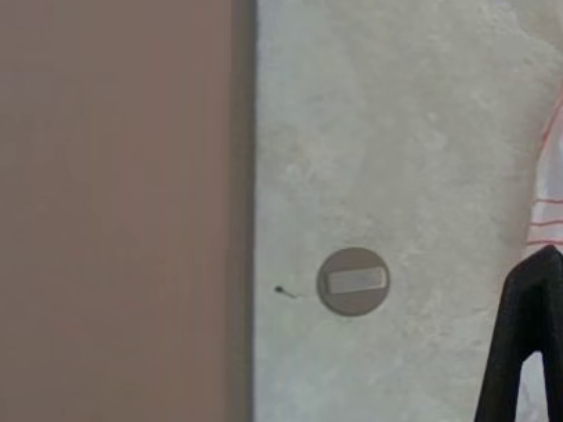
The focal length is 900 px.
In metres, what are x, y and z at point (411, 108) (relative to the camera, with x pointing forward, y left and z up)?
(0.829, -0.117, 0.092)

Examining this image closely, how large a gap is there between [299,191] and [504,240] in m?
0.182

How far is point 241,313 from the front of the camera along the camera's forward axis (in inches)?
28.65

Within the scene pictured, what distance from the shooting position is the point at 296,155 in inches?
32.50

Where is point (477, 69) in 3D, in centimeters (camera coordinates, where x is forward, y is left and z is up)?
(83.8, -18.0, 13.1)

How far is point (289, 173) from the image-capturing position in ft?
2.683

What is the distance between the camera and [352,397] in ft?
2.333

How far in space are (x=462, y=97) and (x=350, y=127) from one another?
0.105m

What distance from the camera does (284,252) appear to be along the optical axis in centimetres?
78.2

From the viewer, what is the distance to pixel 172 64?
62.8 centimetres

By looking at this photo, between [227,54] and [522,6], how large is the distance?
29.5cm

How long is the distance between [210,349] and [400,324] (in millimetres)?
172

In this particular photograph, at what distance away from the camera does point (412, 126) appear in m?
0.820

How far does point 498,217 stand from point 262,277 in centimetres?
20.5

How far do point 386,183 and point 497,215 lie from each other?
0.100m

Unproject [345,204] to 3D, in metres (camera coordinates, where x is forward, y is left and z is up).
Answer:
(0.795, -0.055, 0.006)

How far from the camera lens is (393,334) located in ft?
2.396

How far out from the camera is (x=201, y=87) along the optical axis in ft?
2.235
